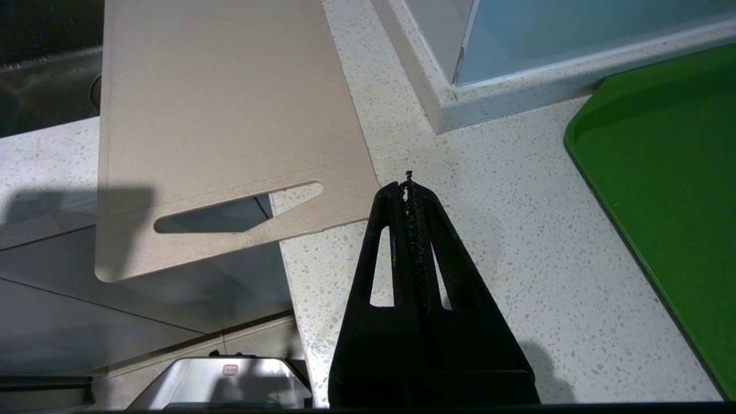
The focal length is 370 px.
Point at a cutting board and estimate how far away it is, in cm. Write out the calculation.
Position in the image: (231, 127)
Endpoints: (100, 140), (364, 140)
Size in the image = 364 - 100 = 264 px
True size ≈ 24.9 cm
Distance from the camera = focal length × true size / size in the image = 370 × 24.9 / 264 = 34.9 cm
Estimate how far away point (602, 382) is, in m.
0.27
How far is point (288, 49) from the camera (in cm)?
39.8
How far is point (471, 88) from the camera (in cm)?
33.0
